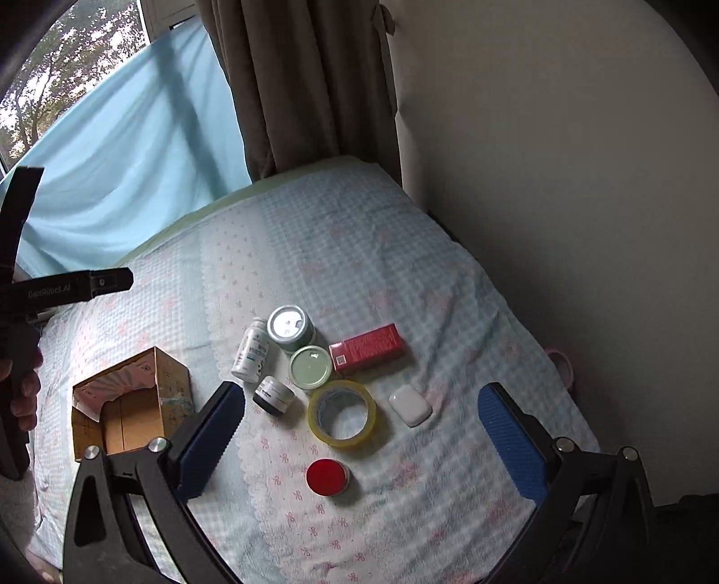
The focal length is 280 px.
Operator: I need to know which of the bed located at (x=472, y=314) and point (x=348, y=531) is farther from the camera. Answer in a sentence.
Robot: The more distant is the bed located at (x=472, y=314).
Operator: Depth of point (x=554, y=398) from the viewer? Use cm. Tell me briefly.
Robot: About 34.1cm.
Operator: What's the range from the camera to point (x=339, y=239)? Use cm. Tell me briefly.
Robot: Roughly 56.3cm.
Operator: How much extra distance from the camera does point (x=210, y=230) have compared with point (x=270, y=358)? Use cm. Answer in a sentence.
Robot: The gap is 19.4cm.
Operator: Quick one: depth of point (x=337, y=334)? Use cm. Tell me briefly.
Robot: Around 45.3cm.
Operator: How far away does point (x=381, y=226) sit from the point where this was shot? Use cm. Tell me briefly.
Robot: Roughly 57.1cm.
